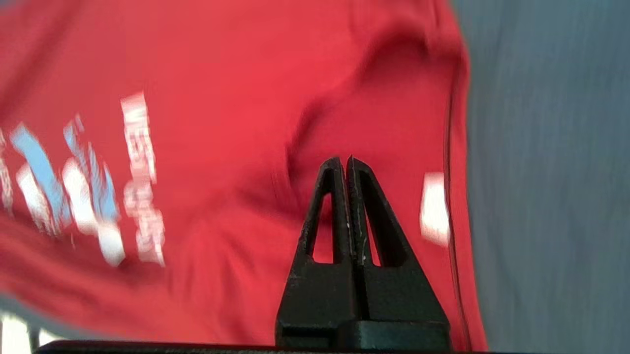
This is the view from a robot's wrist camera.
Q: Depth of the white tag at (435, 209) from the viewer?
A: Maybe 0.183 meters.
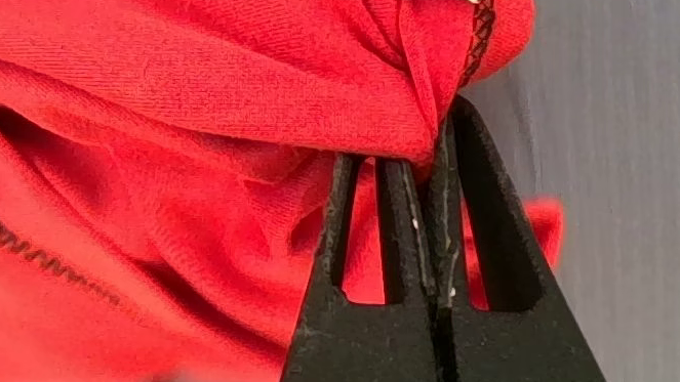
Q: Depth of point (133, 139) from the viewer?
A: Maybe 0.151 meters.
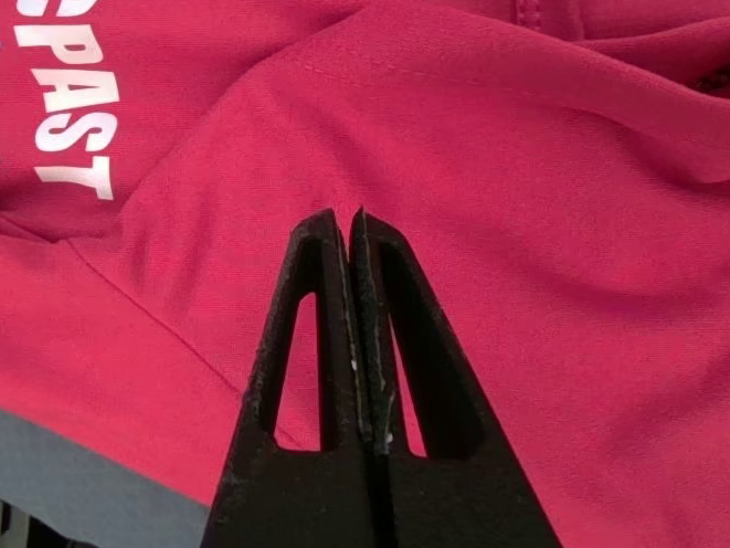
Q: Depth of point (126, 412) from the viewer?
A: Maybe 0.200 meters.
